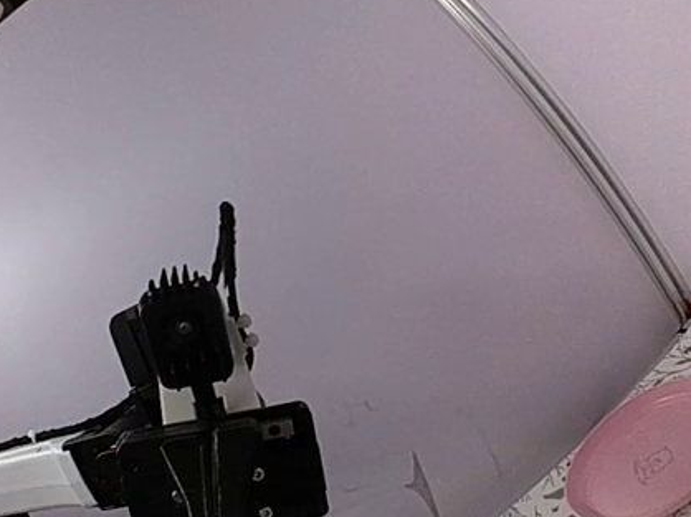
Seen from the camera, point 609,106 lies further off than point 619,38 by about 9.3cm.
Point 513,142 lies at a distance from point 597,448 of about 39.9cm.
As far as I can tell, point 648,217 is 71.0cm from the camera.
From where the picture was taken, point 597,448 is about 56.7cm away.
The camera sees point 314,321 at a depth of 67.6cm.
The vector from point 648,217 to point 609,106 has a length of 17.6cm.
In camera coordinates, point 513,142 has a depth of 72.2cm.
In camera coordinates, point 167,55 has a depth of 67.3cm.
